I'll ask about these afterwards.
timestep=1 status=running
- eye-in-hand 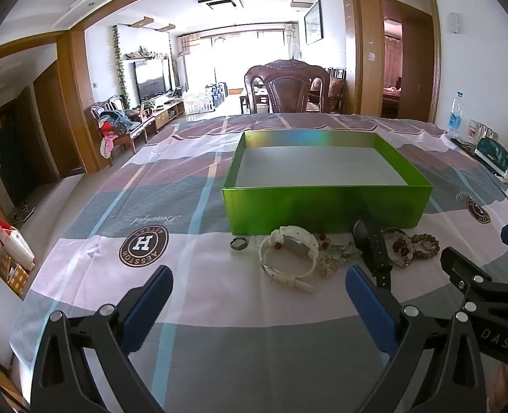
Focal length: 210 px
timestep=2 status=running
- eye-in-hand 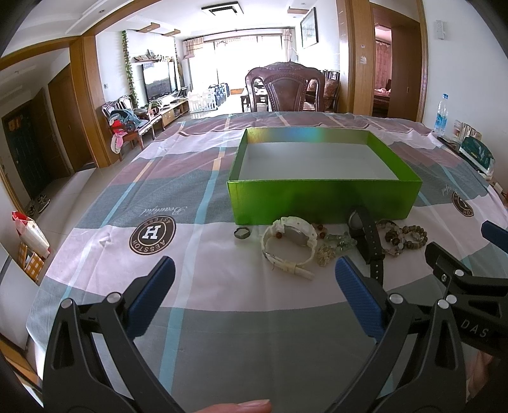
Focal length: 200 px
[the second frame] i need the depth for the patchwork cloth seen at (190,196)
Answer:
approximately 0.33 metres
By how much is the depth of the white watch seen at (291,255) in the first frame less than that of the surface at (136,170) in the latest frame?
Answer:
0.21 metres
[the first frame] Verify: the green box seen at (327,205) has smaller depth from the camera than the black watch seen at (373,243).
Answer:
no
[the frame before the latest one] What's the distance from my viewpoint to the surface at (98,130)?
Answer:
approximately 2.31 metres
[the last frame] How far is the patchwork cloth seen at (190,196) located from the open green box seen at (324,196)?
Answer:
approximately 0.22 metres
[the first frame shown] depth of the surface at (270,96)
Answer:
approximately 0.99 metres
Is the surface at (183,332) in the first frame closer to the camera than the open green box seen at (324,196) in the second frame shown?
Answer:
yes
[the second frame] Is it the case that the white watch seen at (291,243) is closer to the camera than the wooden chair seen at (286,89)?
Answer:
yes
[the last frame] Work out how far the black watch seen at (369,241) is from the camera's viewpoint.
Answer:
approximately 0.19 metres
